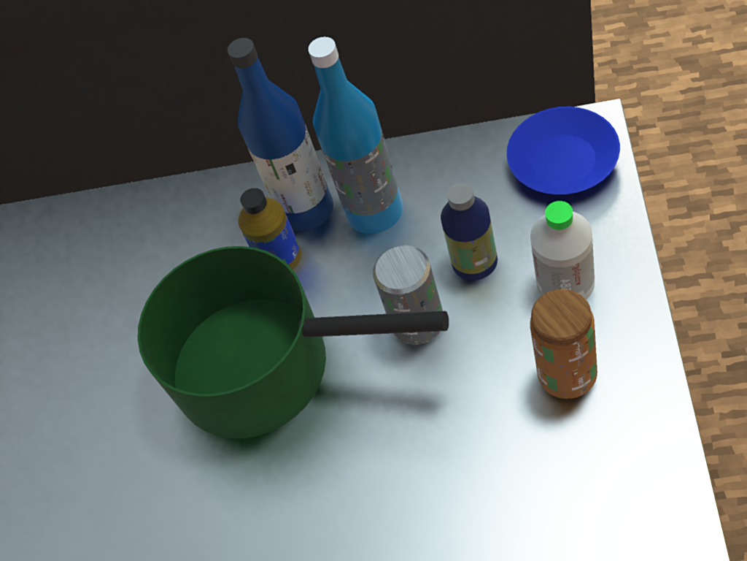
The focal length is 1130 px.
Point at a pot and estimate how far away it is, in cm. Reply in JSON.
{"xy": [243, 337], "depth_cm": 140.5}
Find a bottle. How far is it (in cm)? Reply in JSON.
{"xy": [468, 234], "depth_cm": 130.9}
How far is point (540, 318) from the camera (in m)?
1.19
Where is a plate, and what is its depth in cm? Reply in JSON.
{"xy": [563, 150], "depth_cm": 146.7}
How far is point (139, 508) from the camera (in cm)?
130.8
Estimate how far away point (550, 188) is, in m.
1.43
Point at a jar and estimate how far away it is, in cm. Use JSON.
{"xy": [564, 343], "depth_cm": 117.4}
